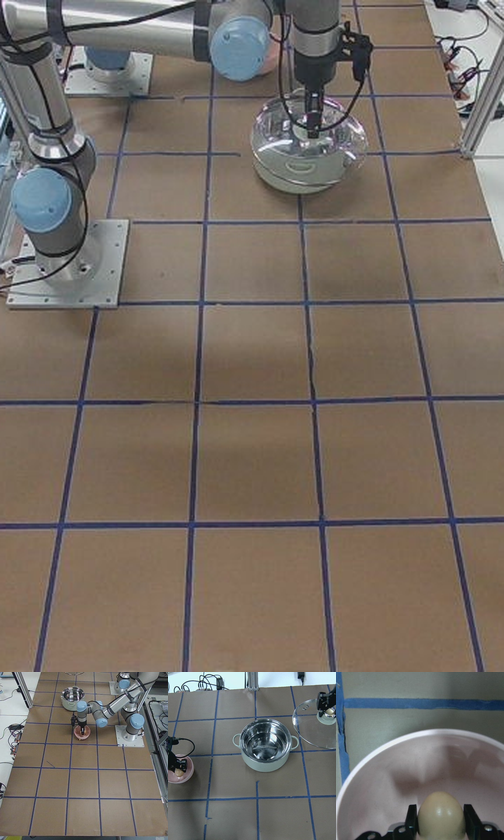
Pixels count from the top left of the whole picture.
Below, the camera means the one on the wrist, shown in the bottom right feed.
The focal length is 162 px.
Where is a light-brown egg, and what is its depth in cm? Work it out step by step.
Pixel: (441, 813)
Edge pixels: (417, 815), (463, 815)
Size in the image = 463 − 417 = 46 px
Actual size ≈ 4.0 cm
Depth = focal length × actual size ÷ size in the image = 162 × 4.0 ÷ 46 = 14.1 cm
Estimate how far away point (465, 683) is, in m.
0.158
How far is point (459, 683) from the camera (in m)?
0.158
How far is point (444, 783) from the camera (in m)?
0.173
